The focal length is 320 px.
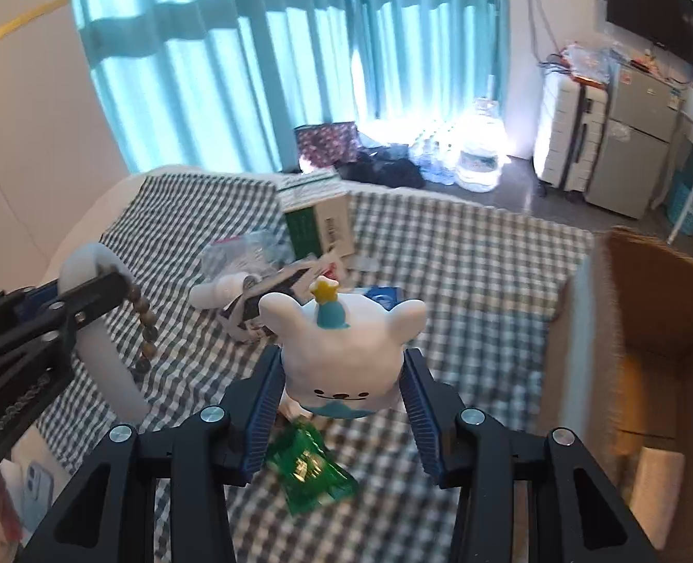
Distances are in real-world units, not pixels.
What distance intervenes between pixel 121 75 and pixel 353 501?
1032 mm

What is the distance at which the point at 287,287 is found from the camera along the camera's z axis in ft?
1.001

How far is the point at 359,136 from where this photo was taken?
163.2 centimetres

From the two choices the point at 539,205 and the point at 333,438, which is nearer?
the point at 333,438

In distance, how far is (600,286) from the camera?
15.8 cm

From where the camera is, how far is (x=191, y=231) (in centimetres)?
46.7

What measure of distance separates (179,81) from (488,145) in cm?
124.6

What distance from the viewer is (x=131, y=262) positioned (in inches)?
17.85

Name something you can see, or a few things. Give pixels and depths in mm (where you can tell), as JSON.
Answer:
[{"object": "green wrapper", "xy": [309, 468], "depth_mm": 224}, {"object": "open cardboard box", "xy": [675, 355]}, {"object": "beads", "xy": [146, 339]}, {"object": "phone", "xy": [38, 489]}, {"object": "clear bag", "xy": [240, 251]}, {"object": "green-and-white carton", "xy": [317, 225], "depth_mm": 349}]

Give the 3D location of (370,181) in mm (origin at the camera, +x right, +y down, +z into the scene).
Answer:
(111, -457, 1417)

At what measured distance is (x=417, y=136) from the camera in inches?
56.39

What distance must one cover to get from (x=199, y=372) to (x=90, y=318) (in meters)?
0.246

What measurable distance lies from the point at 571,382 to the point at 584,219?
4.896 ft

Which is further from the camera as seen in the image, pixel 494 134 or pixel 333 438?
pixel 494 134

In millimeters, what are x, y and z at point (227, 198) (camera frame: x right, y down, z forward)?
(-200, -139, 502)

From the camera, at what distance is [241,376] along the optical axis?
30.8 centimetres

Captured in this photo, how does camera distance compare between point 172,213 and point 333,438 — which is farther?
point 172,213

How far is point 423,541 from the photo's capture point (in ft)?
0.611
